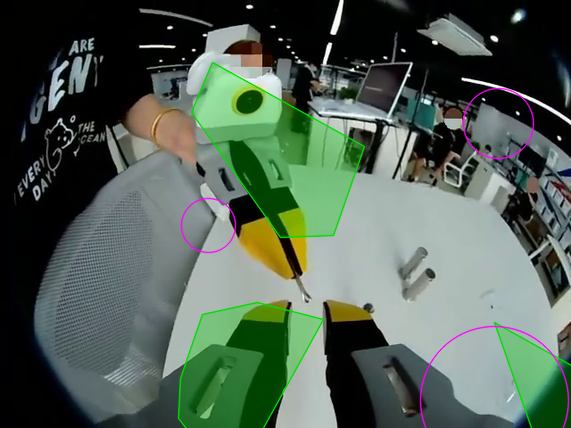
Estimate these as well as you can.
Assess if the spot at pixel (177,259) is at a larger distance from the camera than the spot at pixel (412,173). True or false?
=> false
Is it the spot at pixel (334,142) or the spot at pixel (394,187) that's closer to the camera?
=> spot at pixel (394,187)
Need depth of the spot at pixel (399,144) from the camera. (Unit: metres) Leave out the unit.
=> 1.75
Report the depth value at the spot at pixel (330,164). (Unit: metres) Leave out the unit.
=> 2.03
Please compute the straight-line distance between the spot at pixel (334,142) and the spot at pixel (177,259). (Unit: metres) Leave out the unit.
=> 1.91
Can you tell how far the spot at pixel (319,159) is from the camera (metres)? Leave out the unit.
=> 2.03
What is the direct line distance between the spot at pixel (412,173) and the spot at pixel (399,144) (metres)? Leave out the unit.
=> 0.45
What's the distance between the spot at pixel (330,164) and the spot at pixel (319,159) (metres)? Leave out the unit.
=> 0.13
